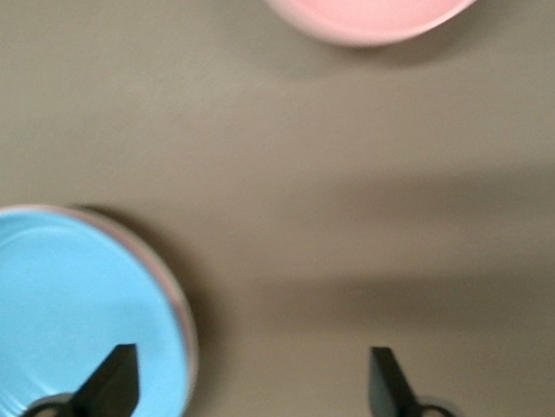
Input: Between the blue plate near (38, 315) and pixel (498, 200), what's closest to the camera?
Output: Pixel (498, 200).
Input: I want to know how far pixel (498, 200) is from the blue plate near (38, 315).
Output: ~33.2 centimetres.
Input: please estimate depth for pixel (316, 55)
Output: ~27.3 centimetres.
